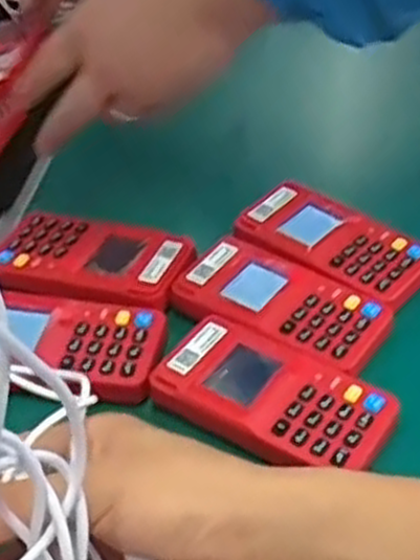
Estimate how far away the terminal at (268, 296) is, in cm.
49.3
